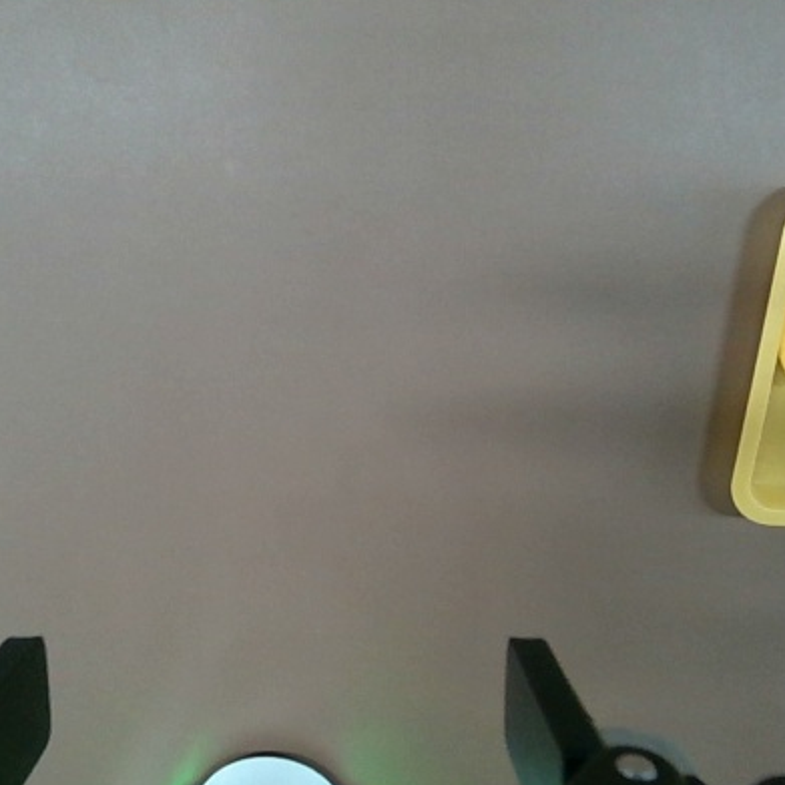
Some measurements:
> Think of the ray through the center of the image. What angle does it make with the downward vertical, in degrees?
16°
